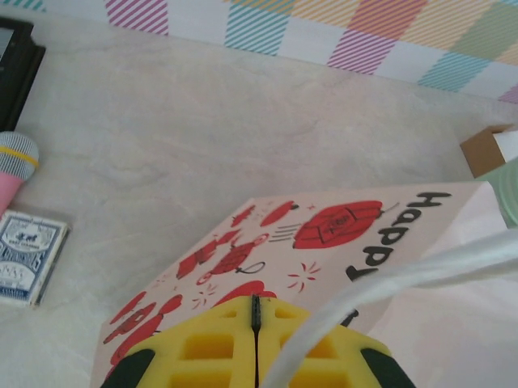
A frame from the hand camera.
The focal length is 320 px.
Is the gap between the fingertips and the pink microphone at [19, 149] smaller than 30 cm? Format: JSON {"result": false}
